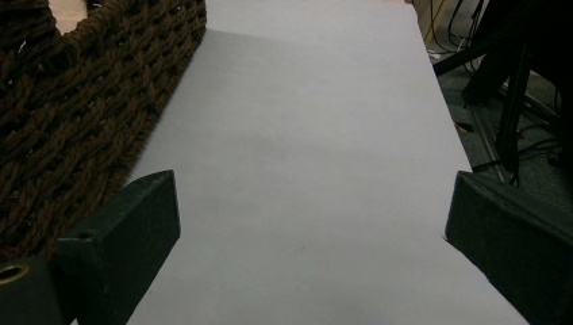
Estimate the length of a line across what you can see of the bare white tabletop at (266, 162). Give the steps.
Real size ≈ 22.4 cm
Endpoints: (138, 162), (468, 162)
Apparent size = 468 − 138 = 330 px
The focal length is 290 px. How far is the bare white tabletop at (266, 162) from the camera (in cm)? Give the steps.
Distance from the camera = focal length × real size / apparent size = 290 × 22.4 / 330 = 19.7 cm
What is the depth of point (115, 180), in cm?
16.1
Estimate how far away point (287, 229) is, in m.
0.164
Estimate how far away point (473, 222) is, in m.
0.077
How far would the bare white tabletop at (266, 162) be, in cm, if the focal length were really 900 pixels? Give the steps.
Distance from the camera = focal length × real size / apparent size = 900 × 22.4 / 330 = 61.1 cm
